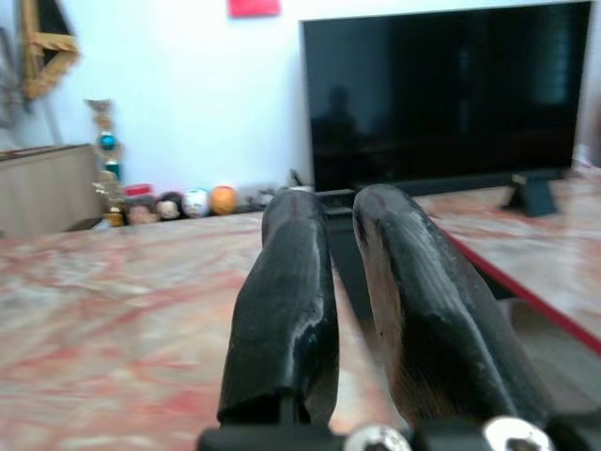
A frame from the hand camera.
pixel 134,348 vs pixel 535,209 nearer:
Pixel 134,348.
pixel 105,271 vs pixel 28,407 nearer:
Pixel 28,407.
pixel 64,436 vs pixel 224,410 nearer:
Pixel 224,410.
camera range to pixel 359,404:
30 centimetres.
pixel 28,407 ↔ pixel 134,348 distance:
10 centimetres.
